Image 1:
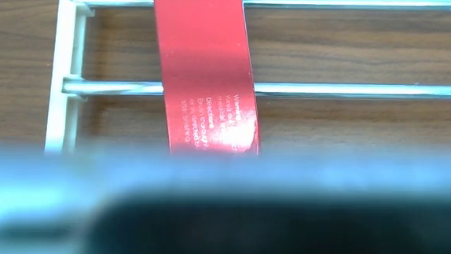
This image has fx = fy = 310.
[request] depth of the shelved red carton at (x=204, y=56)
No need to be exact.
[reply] 13 centimeters.
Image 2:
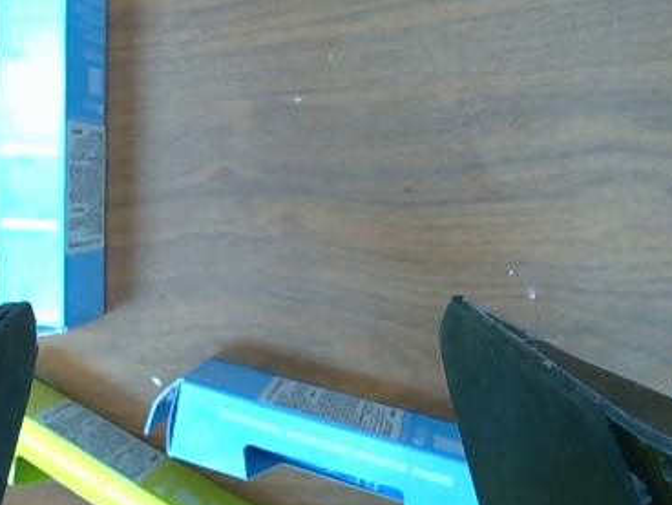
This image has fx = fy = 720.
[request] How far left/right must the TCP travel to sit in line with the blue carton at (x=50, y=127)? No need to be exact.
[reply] Left 8 centimeters.
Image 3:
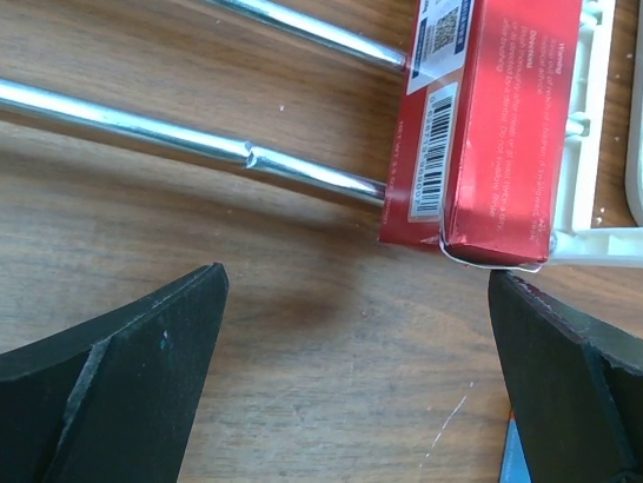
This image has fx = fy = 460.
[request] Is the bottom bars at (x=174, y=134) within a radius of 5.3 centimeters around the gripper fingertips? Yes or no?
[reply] No.
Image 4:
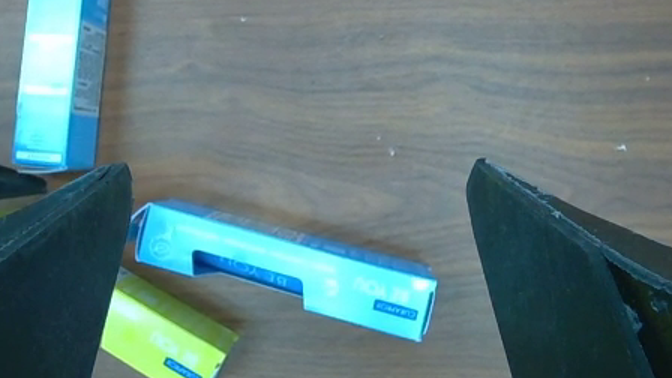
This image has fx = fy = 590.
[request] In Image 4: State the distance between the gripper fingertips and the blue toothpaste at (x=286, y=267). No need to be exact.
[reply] 17 centimeters.
